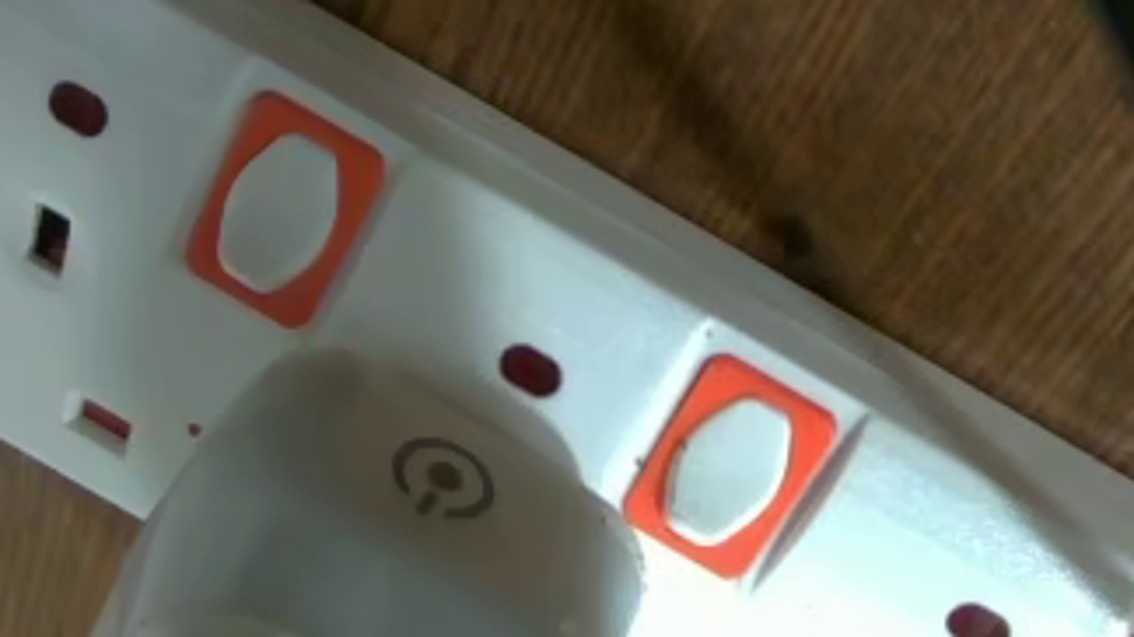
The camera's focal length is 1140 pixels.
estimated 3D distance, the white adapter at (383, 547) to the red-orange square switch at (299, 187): 42 millimetres
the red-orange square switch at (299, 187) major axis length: 22 millimetres
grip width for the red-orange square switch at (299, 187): 15 millimetres
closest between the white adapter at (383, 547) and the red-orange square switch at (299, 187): The white adapter
